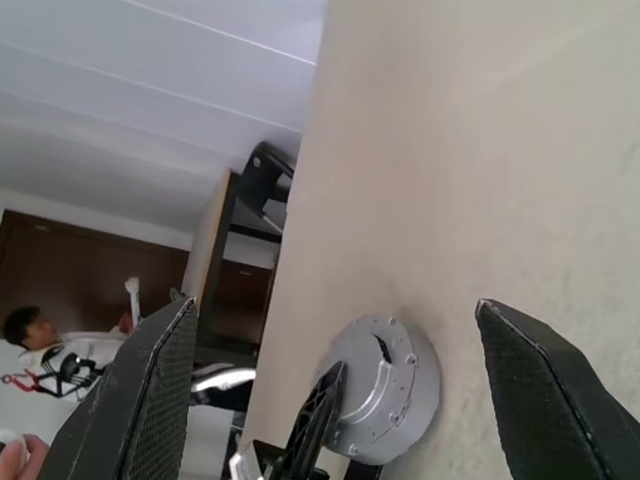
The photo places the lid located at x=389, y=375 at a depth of 30.1 centimetres.
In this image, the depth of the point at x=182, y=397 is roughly 8.9 centimetres.
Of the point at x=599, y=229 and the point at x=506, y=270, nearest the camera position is the point at x=599, y=229.
